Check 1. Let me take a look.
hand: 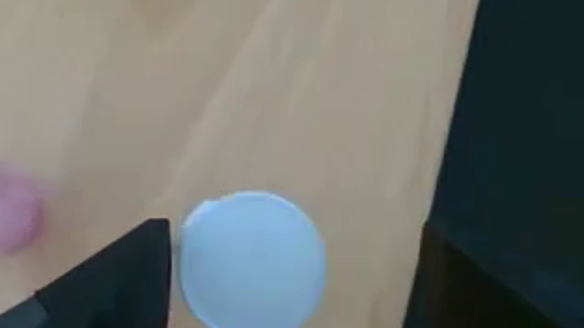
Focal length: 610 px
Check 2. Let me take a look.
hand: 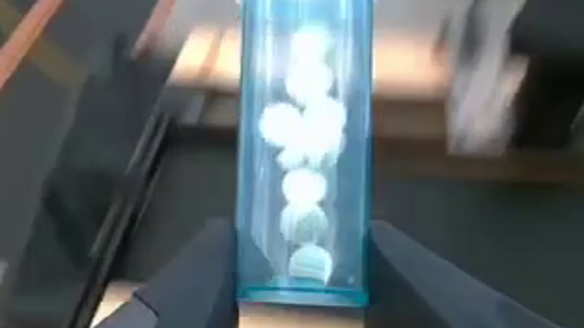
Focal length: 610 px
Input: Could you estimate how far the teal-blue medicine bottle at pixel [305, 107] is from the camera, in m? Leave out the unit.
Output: 0.100
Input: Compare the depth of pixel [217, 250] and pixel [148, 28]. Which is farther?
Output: pixel [148, 28]
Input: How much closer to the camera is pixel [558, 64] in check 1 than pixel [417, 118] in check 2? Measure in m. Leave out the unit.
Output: 0.409
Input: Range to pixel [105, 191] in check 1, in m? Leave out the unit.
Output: 0.164
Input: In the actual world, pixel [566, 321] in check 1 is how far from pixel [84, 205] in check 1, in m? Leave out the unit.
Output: 0.127
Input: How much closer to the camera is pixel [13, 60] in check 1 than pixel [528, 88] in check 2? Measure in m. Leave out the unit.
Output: 0.400
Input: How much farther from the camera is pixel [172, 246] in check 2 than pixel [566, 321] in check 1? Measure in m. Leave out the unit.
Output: 0.457
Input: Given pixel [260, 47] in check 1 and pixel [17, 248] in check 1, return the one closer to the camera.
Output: pixel [17, 248] in check 1
